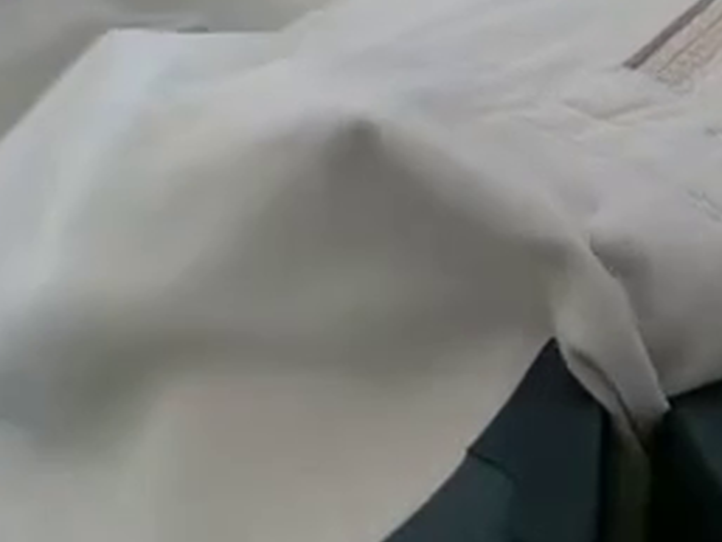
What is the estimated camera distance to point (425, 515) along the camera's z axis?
0.07 metres

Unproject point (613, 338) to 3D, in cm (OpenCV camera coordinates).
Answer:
(2.5, 0.7, 8.8)

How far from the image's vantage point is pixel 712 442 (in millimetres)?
73

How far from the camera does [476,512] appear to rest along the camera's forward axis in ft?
0.21

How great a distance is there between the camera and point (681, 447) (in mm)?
77

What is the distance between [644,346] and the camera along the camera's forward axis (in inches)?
3.51

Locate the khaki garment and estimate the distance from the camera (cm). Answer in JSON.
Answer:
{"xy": [608, 344], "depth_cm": 8.8}

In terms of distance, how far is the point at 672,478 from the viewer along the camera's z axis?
8.1cm

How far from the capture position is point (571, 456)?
0.07 meters

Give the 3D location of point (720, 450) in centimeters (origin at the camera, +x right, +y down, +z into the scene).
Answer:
(3.0, 1.5, 7.2)

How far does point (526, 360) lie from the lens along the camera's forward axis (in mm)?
109
